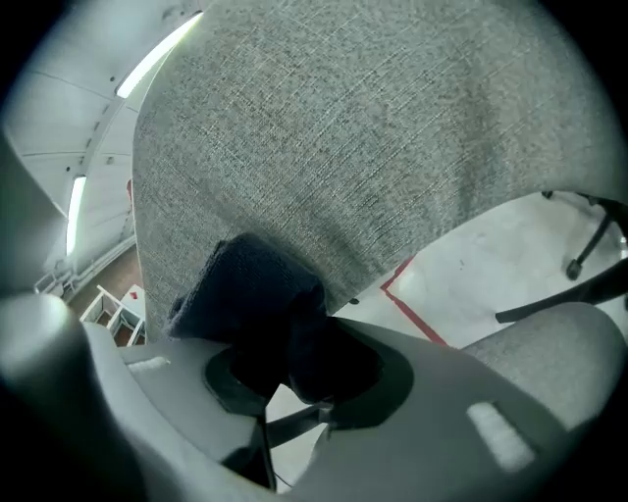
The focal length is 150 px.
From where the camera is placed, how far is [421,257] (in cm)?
57.8

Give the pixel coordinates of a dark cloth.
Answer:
[246, 285]

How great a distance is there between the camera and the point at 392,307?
1.810 feet

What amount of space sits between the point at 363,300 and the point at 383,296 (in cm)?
9.6

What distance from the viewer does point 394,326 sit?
497 millimetres

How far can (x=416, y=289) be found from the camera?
1.713 ft

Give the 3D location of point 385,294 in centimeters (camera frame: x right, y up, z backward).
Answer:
(32.7, -21.1, -60.7)

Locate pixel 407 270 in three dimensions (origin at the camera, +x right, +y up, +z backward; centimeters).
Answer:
(43.2, -10.3, -59.7)

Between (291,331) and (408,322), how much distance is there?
1.926 feet

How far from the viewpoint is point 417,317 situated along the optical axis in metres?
0.459

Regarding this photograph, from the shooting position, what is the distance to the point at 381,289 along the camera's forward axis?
633mm

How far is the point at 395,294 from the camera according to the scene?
0.572m

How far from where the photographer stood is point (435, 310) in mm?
428
